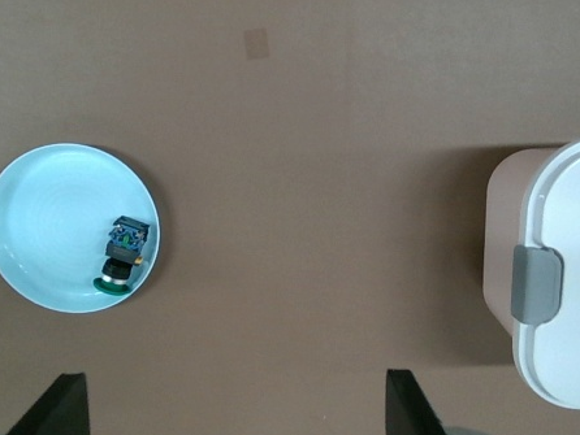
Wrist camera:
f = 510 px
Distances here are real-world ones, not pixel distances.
spatial distance pixel <276, 46> to pixel <522, 239>: 29.4 centimeters
pixel <388, 86>-pixel <66, 396> closer to camera: pixel <66, 396>
pixel <522, 239> camera range: 41.2 centimeters
